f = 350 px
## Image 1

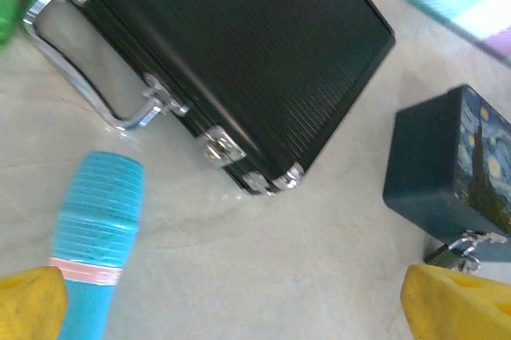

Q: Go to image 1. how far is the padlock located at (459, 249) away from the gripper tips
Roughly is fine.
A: About 353 mm.
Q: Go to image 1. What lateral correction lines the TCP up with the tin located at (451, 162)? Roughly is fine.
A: 197 mm to the right or so.
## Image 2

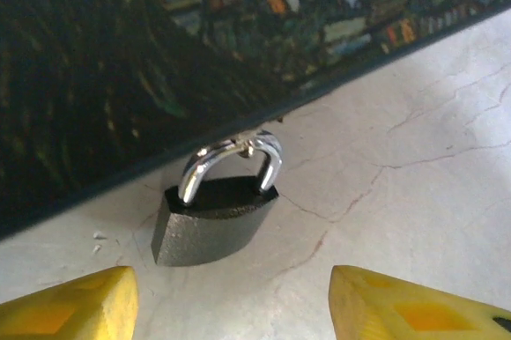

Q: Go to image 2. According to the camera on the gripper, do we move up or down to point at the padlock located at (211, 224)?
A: Nudge it up.
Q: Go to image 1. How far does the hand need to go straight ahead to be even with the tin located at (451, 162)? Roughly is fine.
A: 202 mm forward.
